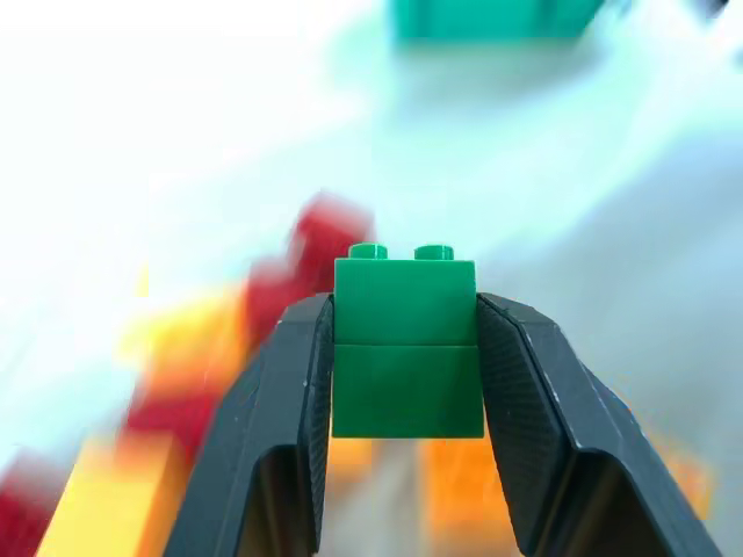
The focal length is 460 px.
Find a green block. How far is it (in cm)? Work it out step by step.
Location: (392, 391)
Endpoints: (407, 437), (408, 346)
Span in the image = √((408 - 407)² + (437 - 346)²) = 91 px
Actual span ≈ 1.8 cm
Distance from the camera = focal length · actual span / span in the image = 460 · 1.8 / 91 = 9.1 cm
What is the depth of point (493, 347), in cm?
8.3
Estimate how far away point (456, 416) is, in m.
0.09
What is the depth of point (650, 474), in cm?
5.5
